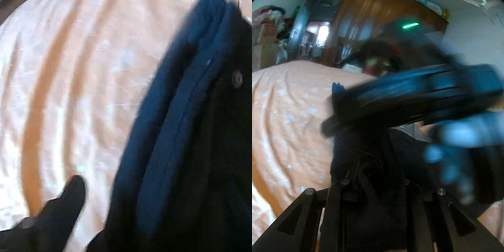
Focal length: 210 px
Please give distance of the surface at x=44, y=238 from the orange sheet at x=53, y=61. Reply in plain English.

The distance is about 26.4 cm.

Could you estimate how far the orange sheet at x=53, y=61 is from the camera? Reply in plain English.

Approximately 28.8 cm.

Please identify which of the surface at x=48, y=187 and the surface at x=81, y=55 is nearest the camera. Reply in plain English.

Pretty sure it's the surface at x=48, y=187.

